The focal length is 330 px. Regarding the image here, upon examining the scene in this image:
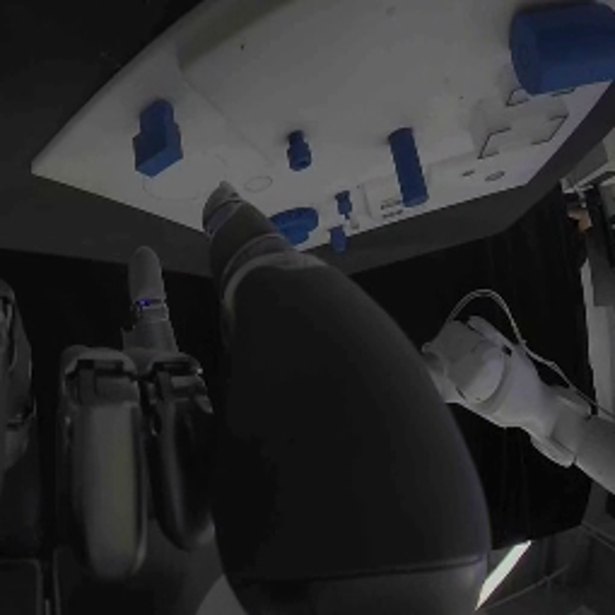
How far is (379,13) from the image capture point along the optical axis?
107mm

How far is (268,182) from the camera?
253 mm

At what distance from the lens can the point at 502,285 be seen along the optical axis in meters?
1.438

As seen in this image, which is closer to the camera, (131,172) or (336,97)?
(336,97)

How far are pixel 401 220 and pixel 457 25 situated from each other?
36.1 cm

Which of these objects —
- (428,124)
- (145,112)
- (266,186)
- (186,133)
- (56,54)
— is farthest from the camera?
(266,186)

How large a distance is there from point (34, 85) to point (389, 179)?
27.9 cm

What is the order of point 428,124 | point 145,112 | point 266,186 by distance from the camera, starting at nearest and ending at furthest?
point 145,112 < point 428,124 < point 266,186

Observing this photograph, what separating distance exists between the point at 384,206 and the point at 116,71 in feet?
0.958

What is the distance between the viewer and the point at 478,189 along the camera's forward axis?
1.243ft

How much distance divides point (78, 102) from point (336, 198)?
0.795 feet

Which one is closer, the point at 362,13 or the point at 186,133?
the point at 362,13

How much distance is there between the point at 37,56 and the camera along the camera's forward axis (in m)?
0.086

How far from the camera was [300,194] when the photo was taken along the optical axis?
29.3 centimetres

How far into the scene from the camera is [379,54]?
0.420 ft

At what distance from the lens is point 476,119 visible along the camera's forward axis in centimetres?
21.3

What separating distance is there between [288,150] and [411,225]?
383mm

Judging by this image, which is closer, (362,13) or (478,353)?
(362,13)

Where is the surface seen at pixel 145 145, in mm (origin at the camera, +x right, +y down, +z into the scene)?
(-73, -62, 131)

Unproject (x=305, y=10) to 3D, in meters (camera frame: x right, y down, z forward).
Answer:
(0.004, -0.084, 0.099)

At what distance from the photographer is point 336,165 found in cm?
22.1

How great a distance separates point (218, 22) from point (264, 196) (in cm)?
17.4

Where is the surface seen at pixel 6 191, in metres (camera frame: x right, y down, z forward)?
(-0.193, -0.066, 0.144)
